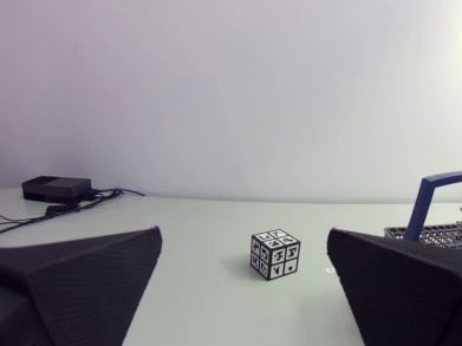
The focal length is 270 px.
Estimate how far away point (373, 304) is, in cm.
6.8
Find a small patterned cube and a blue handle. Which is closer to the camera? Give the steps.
Small patterned cube: pixel (274, 246), depth ≈ 40.7 cm
Blue handle: pixel (442, 180), depth ≈ 23.6 cm
Compare the depths: 23.6 < 40.7
Closer to the camera: blue handle
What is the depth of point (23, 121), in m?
0.801
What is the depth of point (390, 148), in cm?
77.5
